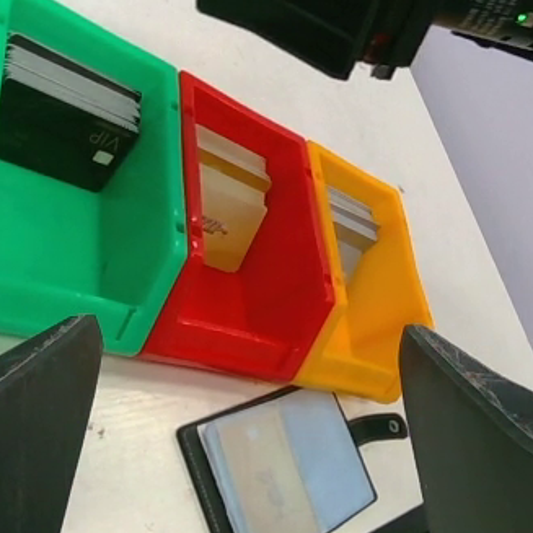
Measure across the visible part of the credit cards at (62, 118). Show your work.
True span ≈ 7.0 cm
Edges: (42, 175), (81, 66)
Span in the image = √((81 - 42)² + (175 - 66)²) = 116 px
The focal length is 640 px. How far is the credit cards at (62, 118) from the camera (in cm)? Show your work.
Depth = focal length × true span / span in the image = 640 × 7.0 / 116 = 38.6 cm
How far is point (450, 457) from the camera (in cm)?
10.8
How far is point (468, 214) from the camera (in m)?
0.871
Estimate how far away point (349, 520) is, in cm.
46.2
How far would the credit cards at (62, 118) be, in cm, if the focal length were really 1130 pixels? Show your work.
Depth = focal length × true span / span in the image = 1130 × 7.0 / 116 = 68.2 cm
